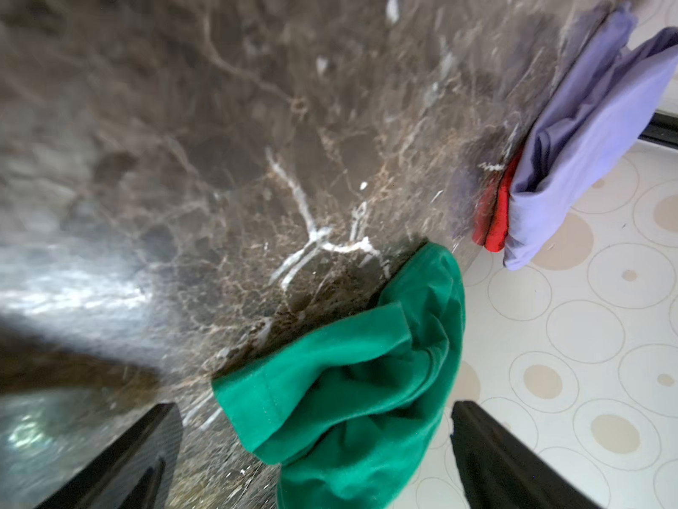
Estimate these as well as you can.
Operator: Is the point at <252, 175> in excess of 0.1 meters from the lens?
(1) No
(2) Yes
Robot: (1) No
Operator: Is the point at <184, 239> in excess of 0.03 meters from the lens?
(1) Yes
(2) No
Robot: (1) Yes
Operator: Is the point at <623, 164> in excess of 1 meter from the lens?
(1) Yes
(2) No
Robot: (2) No
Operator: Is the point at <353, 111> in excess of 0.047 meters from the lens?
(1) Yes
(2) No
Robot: (1) Yes
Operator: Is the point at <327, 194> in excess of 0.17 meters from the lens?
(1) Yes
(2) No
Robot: (2) No
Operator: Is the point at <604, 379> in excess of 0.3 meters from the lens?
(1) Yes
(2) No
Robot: (1) Yes
